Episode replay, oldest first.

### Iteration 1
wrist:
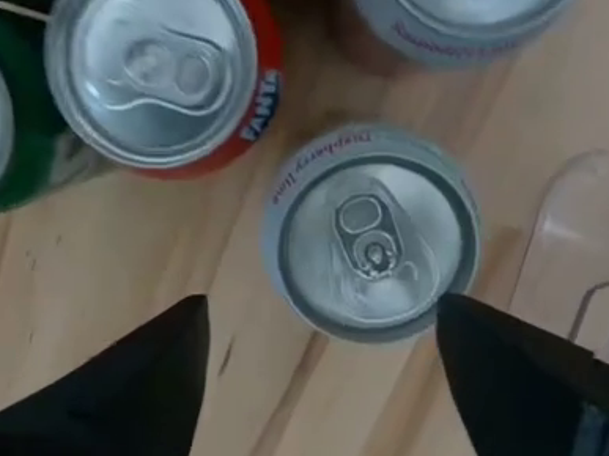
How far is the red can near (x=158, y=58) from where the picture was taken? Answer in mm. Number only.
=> 126
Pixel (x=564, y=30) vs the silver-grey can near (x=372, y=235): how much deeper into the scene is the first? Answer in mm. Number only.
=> 101
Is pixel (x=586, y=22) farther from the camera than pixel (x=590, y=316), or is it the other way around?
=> pixel (x=590, y=316)
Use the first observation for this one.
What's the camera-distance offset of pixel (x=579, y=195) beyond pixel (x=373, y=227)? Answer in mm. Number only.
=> 120
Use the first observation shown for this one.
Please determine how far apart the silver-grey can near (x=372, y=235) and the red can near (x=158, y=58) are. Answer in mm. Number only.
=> 72

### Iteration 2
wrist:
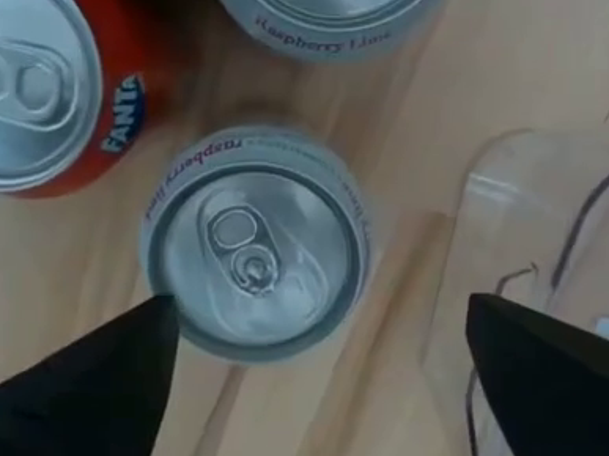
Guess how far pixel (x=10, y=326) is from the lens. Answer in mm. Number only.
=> 258
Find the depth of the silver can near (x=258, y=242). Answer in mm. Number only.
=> 125
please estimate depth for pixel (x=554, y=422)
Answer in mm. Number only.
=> 81

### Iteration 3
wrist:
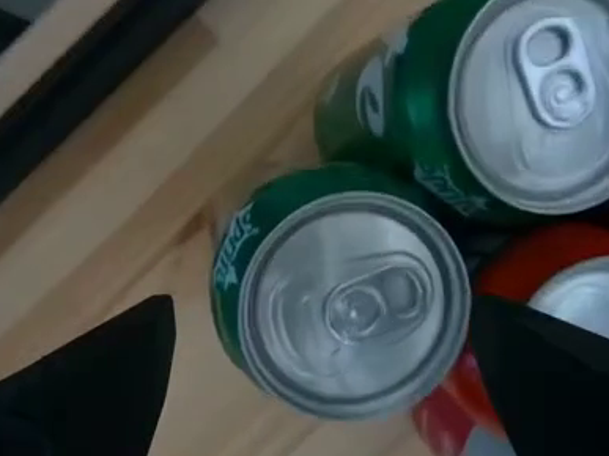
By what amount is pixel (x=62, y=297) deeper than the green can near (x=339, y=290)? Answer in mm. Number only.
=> 105
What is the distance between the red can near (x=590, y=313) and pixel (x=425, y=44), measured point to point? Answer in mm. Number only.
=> 76

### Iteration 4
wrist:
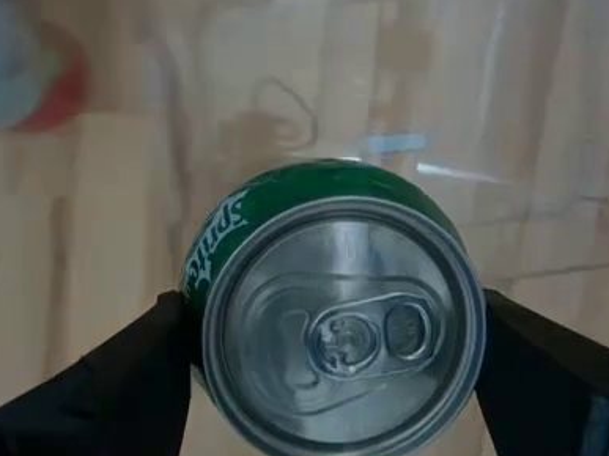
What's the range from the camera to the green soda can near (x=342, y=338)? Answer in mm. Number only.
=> 96
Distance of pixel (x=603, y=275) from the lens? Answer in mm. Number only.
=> 339
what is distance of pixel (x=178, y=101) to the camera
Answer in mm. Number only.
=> 290
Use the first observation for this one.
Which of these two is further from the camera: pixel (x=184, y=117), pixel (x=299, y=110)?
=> pixel (x=299, y=110)
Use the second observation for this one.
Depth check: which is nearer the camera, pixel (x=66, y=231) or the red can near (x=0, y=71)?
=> red can near (x=0, y=71)
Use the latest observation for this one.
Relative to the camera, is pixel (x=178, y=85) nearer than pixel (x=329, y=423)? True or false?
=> False
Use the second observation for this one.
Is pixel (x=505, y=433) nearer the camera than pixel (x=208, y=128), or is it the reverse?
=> pixel (x=505, y=433)
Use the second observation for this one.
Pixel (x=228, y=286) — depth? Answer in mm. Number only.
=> 128
